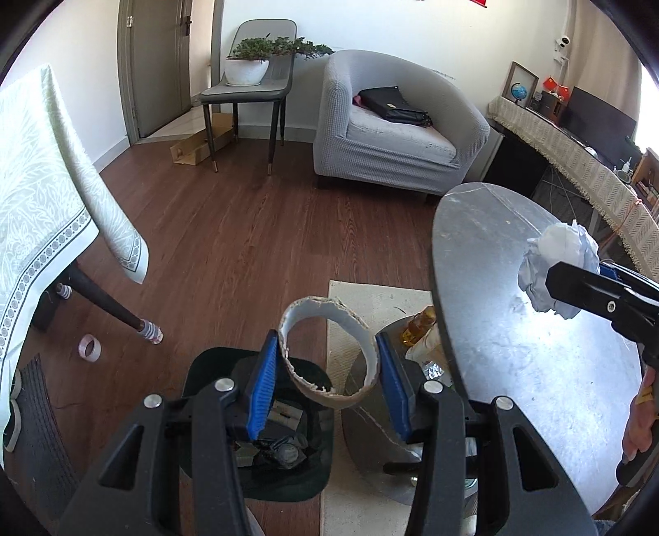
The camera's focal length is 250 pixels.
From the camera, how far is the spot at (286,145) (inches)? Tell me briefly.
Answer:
Measured from the camera, the spot at (286,145) is 54.4 inches away.
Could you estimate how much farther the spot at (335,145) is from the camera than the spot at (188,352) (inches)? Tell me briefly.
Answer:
Relative to the spot at (188,352), the spot at (335,145) is further back by 11.4 inches.
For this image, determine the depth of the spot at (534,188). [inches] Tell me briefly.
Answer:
Along the camera's viewing axis, the spot at (534,188) is 47.1 inches out.
